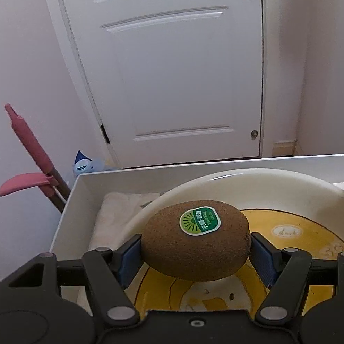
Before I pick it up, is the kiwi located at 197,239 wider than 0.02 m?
Yep
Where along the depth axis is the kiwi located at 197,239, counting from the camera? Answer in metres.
0.122 m, roughly.
